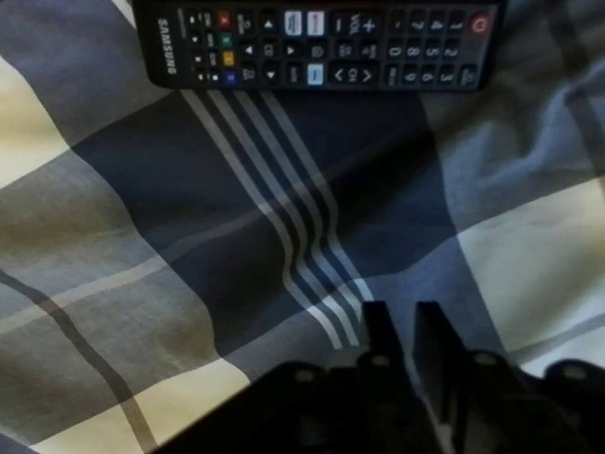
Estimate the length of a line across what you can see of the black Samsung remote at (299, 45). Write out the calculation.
Physical span: about 16.3 cm
Edge pixels: (141, 45), (493, 45)
Apparent span = 493 - 141 = 352 px
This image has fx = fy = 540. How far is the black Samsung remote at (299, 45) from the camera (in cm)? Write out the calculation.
Depth = focal length * physical span / apparent span = 540 * 16.3 / 352 = 25.0 cm
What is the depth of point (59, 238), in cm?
29.5
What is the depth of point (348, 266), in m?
0.302
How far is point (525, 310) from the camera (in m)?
0.303
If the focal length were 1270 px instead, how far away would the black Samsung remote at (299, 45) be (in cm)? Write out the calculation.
Depth = focal length * physical span / apparent span = 1270 * 16.3 / 352 = 58.8 cm
